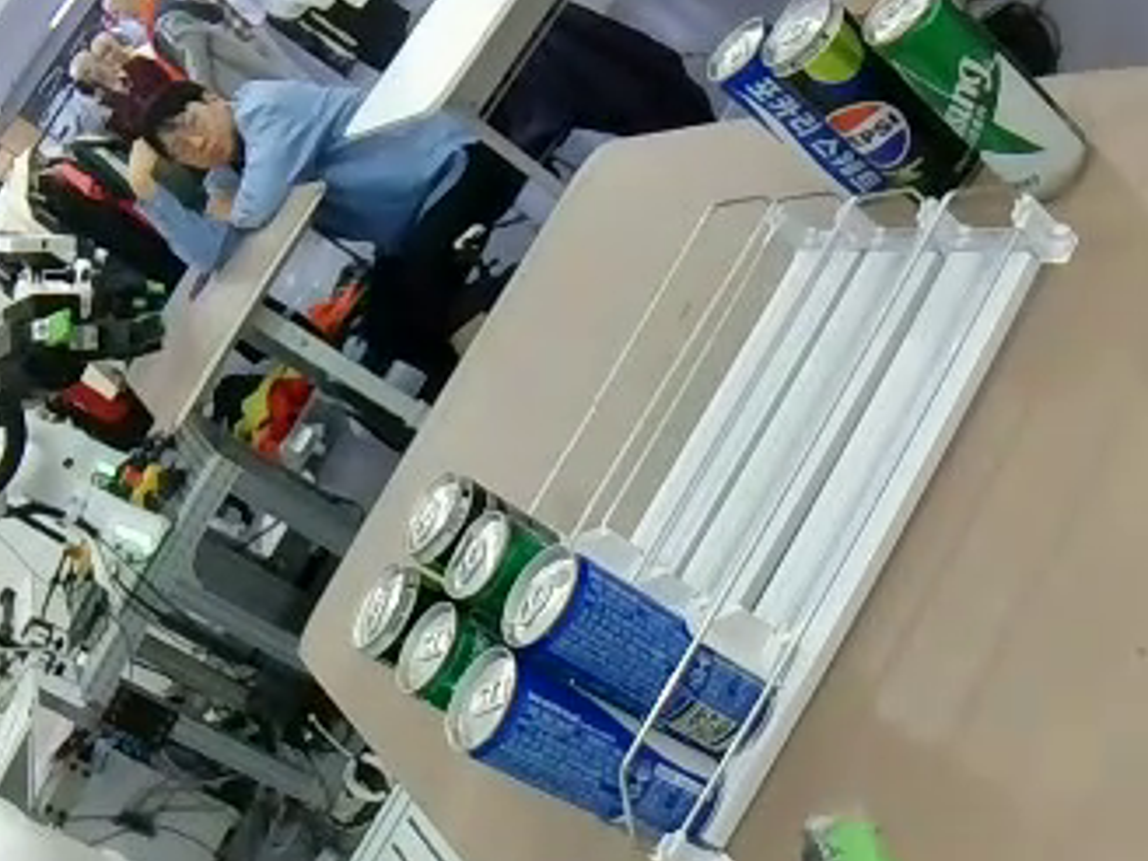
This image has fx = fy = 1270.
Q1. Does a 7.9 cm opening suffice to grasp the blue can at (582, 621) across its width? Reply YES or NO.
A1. YES

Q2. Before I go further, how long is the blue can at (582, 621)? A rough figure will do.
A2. about 13 cm

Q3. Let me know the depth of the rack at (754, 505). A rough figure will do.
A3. about 72 cm

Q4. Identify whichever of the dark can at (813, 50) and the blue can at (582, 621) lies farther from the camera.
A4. the dark can

